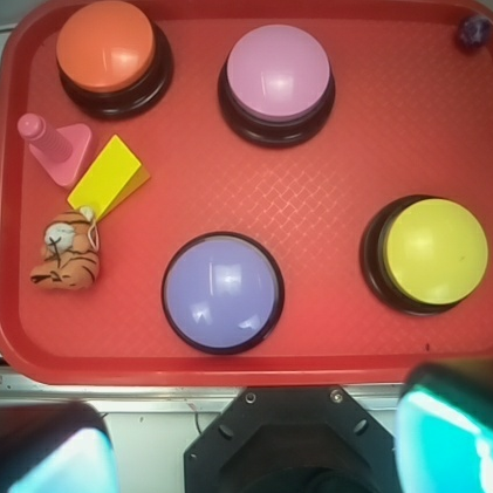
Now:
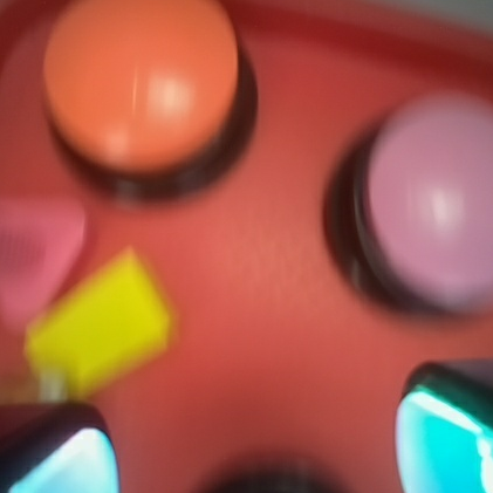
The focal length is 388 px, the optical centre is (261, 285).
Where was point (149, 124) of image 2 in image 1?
[115, 70]
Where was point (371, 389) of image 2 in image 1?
[261, 193]
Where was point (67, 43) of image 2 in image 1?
[68, 40]
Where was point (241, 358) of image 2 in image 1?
[186, 188]
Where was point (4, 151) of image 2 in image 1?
[40, 106]
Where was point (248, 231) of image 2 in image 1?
[179, 122]
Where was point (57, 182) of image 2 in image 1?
[72, 116]
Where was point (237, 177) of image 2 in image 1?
[168, 95]
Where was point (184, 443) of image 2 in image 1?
[162, 238]
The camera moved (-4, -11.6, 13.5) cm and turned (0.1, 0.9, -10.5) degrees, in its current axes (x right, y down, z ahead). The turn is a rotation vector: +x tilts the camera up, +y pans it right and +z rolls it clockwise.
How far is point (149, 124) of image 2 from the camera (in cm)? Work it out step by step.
Same point in image 1: (115, 70)
Lens distortion: too large to triangulate
Depth by eye ~ 13.9 cm
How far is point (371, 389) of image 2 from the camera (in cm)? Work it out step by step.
Same point in image 1: (261, 193)
Lens distortion: small
Corrected for the turn = (261, 193) rotated by (-0.1, -0.9, 10.5) degrees = (272, 195)
Disparity in y = 195 - 389 = -194 px
Pixels from centre = 195 - 285 = -90 px
Depth = (focal length * move down - pixels from centre * move ahead) / disparity = (388 * (-11.6) - (-90) * 13.5) / (-194) = (-4500.8 - (-1215)) / (-194) = -3285.8 / (-194) = 16.9 cm
